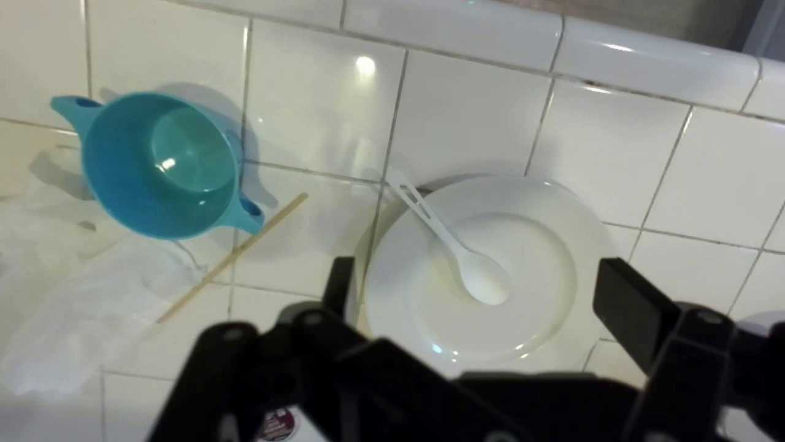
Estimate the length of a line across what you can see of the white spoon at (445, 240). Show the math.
True span ~ 14.6 cm
Opposite edges: (387, 182), (505, 300)
Span in pixels = sqrt((505 - 387)**2 + (300 - 182)**2) = 167 px
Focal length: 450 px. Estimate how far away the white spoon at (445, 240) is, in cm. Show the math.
Depth = focal length * true span / span in pixels = 450 * 14.6 / 167 = 39.3 cm
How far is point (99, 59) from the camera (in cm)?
32.3
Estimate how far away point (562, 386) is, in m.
0.093
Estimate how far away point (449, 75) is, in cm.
33.1
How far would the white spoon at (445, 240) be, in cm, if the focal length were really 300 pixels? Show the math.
Depth = focal length * true span / span in pixels = 300 * 14.6 / 167 = 26.2 cm
